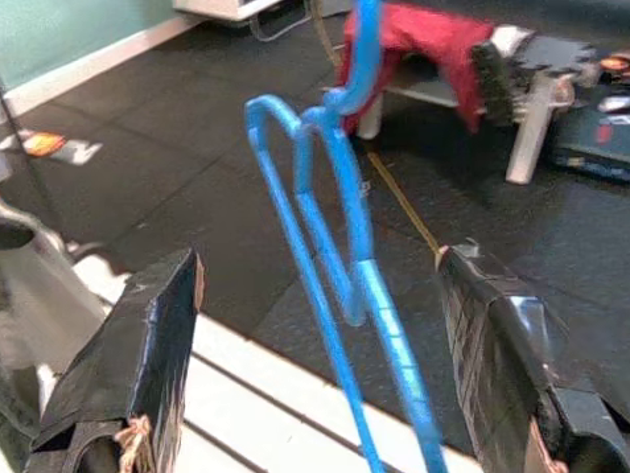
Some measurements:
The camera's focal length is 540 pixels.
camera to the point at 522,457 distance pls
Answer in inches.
~3.0 inches
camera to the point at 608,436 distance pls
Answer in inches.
~2.6 inches
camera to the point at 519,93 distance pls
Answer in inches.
~50.6 inches
